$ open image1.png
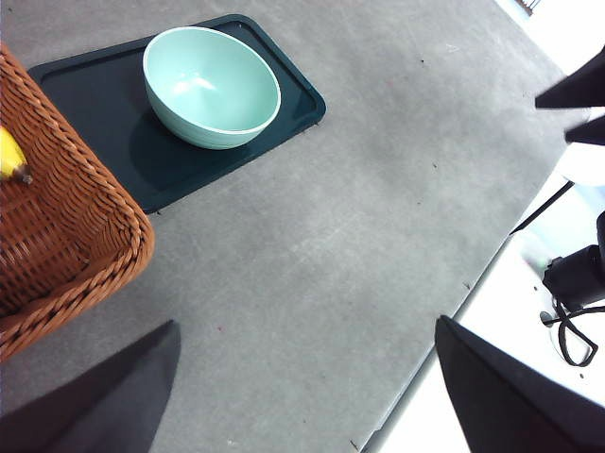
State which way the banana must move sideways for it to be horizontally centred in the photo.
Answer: right
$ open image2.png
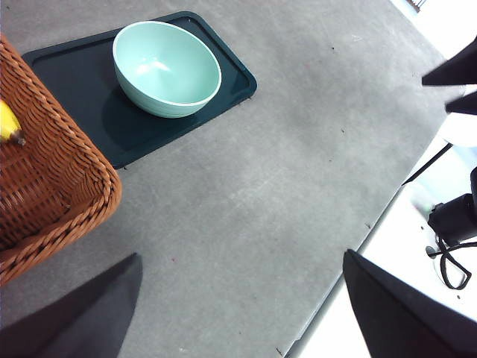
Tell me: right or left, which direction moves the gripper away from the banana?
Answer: right
